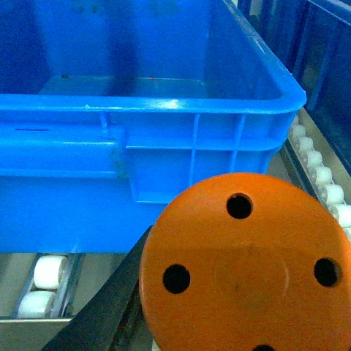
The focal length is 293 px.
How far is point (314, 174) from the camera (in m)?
0.380
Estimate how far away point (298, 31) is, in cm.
50.9
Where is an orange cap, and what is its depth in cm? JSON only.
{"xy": [251, 267], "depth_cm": 6.3}
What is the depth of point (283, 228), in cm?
6.5
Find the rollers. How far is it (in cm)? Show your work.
Location: (49, 281)
Edges: (34, 270), (62, 273)
Size in the image = sqrt((62 - 34)^2 + (273 - 270)^2) = 28 px
Physical size ≈ 2.5 cm
Distance = focal length * physical size / size in the image = 293 * 2.5 / 28 = 26.2 cm
